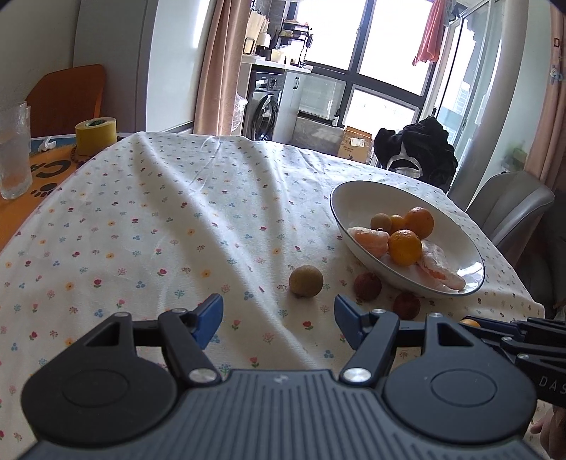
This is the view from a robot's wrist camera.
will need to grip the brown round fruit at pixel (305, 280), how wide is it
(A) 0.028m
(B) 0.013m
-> (A)
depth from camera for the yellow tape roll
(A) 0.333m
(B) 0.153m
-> (A)
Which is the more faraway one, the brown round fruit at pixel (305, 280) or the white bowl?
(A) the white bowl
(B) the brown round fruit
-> (A)
